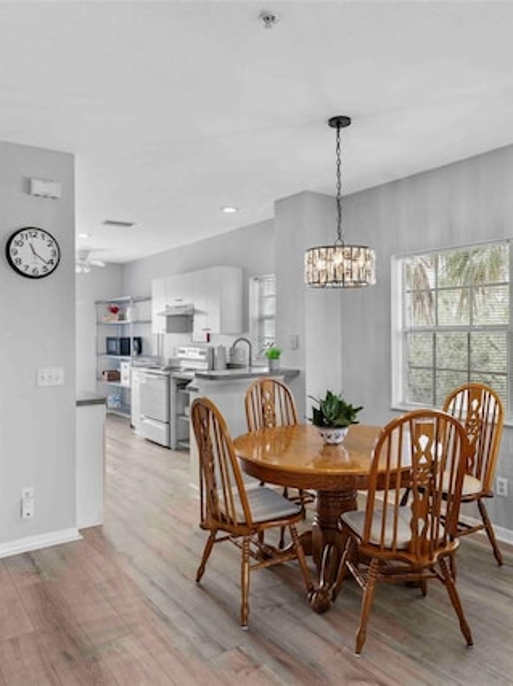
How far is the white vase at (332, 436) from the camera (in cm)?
285.3
